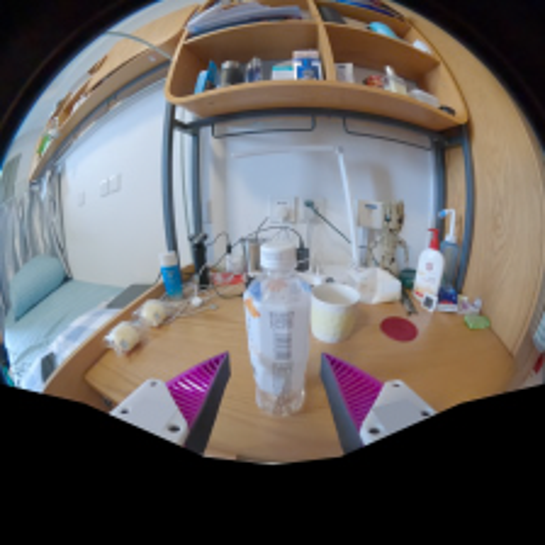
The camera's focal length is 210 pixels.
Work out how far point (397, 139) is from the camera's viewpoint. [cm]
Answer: 55.2
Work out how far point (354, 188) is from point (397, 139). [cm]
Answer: 28.0
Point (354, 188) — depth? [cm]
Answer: 63.9
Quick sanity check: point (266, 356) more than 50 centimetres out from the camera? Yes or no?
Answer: No.
